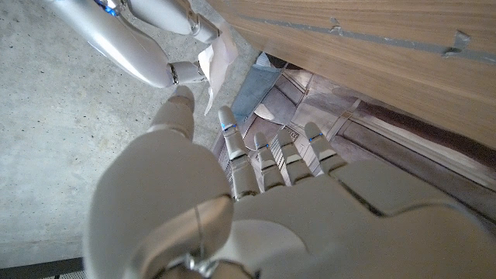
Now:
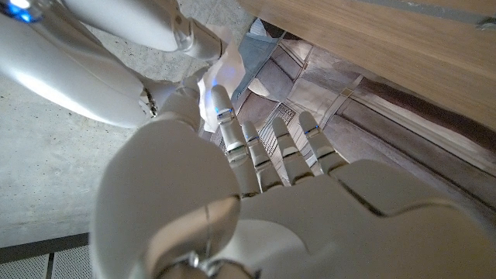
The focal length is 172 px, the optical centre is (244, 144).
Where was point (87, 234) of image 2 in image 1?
hidden
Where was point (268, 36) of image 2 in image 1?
[272, 67]
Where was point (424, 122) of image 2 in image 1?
[422, 140]
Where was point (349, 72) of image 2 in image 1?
[347, 96]
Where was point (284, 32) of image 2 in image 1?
[286, 63]
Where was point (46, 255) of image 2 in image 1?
[52, 277]
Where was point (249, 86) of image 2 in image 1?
[255, 111]
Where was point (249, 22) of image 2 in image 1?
[255, 55]
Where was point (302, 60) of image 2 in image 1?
[304, 87]
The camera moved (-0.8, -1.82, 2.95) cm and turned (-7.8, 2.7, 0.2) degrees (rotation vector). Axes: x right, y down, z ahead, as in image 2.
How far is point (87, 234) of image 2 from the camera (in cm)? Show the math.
Match in image 1: hidden, so can't triangulate
Depth by eye ≈ 112.5 cm
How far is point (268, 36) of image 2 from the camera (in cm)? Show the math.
Match in image 1: (272, 67)
Lens distortion: small, but non-square pixels can throw off triangulation
Depth by eye ≈ 76.0 cm
